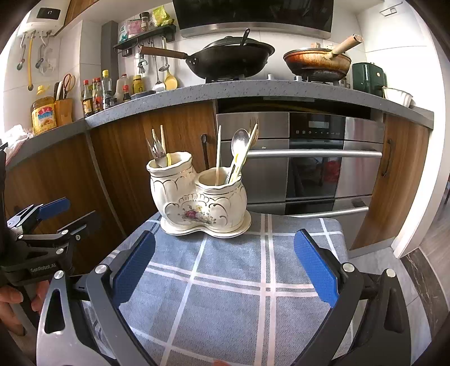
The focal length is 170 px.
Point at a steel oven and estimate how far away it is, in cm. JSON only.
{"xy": [310, 164], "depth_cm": 47.4}
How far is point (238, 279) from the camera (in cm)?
23.8
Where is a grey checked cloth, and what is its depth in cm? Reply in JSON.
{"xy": [239, 300], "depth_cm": 20.3}
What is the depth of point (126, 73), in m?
0.825
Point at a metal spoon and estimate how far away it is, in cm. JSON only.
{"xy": [239, 140], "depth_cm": 29.0}
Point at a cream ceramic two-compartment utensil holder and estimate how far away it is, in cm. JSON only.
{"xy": [189, 203], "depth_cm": 28.7}
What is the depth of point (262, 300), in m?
0.198
